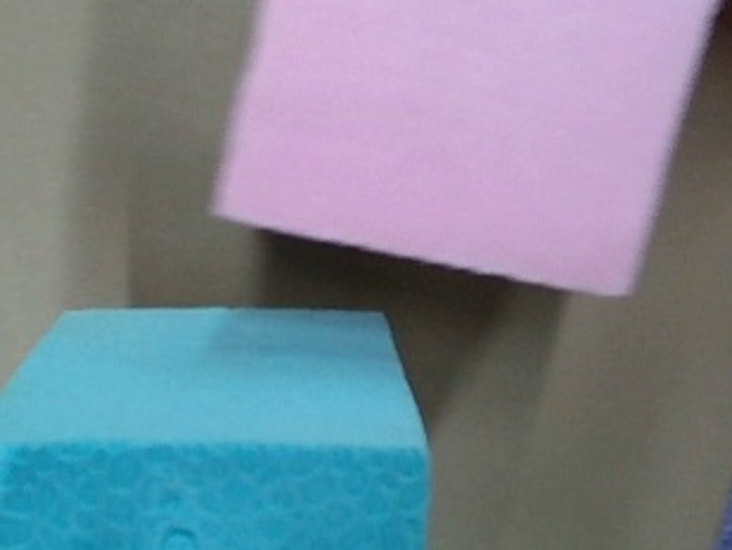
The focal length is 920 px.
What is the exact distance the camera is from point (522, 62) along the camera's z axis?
0.124m

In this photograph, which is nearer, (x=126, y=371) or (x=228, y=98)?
(x=126, y=371)

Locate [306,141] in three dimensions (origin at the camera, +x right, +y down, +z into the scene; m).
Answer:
(-0.008, -0.018, 0.125)

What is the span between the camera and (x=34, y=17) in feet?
0.575

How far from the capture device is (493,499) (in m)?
0.203

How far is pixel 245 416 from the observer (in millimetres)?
120

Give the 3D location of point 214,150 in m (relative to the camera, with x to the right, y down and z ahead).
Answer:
(-0.031, -0.025, 0.183)

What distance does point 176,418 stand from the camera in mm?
118

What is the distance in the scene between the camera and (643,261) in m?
0.193

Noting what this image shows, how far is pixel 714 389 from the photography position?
200 millimetres

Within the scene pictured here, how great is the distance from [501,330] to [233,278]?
0.056 metres

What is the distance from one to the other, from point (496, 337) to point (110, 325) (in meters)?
0.081

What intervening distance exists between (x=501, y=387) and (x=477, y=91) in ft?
0.288

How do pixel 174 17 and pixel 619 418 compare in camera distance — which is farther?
pixel 619 418

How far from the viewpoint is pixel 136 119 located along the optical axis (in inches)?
7.12

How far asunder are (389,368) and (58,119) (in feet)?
0.288

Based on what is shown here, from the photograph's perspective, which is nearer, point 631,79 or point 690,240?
point 631,79
